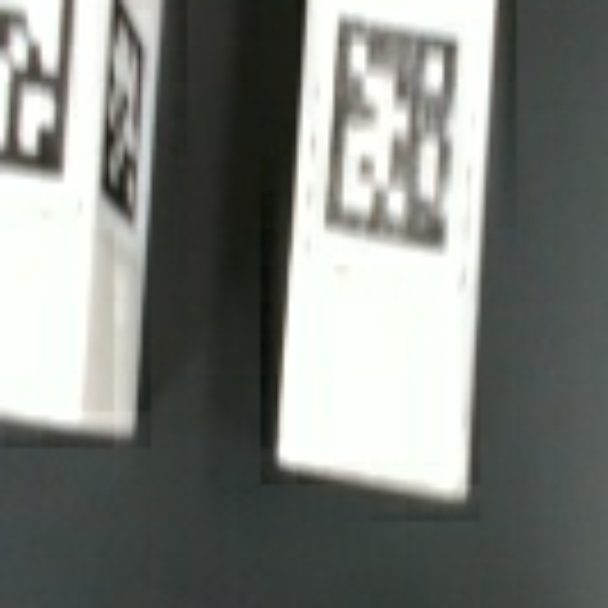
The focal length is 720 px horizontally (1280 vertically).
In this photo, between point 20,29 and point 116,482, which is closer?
point 20,29

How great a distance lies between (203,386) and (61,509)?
31 millimetres

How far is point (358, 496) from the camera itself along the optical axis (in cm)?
14.3

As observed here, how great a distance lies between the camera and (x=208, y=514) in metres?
0.14

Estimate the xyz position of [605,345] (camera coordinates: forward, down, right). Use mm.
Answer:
(144, 5, 61)

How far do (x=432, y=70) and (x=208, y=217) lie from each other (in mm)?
52

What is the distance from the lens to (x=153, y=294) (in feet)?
0.48

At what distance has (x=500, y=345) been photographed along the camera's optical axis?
0.14 metres

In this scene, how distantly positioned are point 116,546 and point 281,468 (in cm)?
3.4

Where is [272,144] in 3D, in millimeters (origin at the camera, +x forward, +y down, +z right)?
(149, -18, -7)

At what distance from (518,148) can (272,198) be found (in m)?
0.05

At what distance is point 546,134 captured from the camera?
0.483ft

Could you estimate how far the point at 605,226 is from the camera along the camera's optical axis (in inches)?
5.73

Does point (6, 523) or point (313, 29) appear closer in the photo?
point (313, 29)

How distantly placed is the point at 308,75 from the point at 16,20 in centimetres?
4.8

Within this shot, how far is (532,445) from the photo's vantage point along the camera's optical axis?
143mm

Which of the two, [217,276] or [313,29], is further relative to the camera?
[217,276]

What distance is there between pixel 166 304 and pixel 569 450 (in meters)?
0.08

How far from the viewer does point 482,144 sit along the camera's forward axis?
116 millimetres

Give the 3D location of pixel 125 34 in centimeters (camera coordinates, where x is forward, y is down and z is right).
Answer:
(13.1, -2.7, -3.1)

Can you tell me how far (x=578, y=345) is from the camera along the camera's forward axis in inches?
5.66
